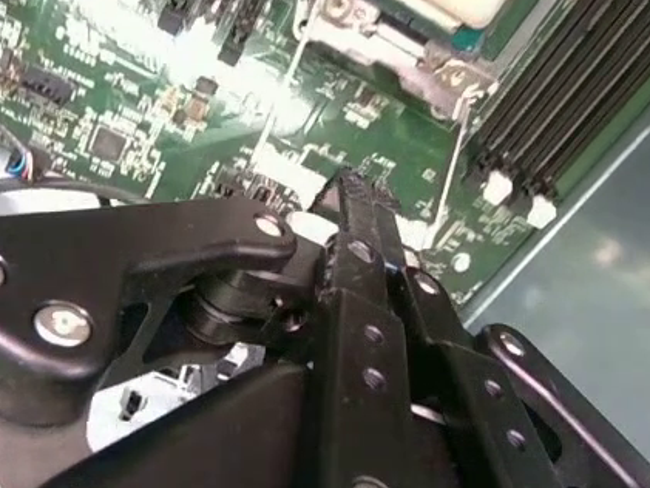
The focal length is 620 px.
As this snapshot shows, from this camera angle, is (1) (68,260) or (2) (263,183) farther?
(2) (263,183)

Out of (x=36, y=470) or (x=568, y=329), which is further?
(x=568, y=329)

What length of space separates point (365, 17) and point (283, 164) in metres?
0.062

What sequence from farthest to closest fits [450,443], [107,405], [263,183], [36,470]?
[263,183]
[107,405]
[450,443]
[36,470]

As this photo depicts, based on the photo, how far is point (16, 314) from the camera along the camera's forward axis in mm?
66

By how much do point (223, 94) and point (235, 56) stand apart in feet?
0.048

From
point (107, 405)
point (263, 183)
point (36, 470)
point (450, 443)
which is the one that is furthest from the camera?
point (263, 183)

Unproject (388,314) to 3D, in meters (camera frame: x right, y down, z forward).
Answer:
(0.010, 0.012, 0.101)

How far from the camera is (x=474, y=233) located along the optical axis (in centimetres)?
25.0

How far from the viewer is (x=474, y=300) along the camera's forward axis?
0.267m

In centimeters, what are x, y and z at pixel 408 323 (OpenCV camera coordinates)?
(1.6, 1.5, 11.5)

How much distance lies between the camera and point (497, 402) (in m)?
0.092

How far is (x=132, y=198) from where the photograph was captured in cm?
23.0

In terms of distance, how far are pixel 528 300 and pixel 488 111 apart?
0.244 ft

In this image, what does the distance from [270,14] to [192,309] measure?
0.419 ft

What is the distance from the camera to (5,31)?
205mm

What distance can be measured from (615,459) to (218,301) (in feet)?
0.232

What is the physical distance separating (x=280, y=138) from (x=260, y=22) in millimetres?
42

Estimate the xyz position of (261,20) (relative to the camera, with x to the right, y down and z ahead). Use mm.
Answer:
(-21, -74, 203)

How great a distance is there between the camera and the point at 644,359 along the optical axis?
17.8 centimetres

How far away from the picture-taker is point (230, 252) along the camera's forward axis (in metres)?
0.102

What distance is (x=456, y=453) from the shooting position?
0.285 feet

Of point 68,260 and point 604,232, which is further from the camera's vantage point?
point 604,232
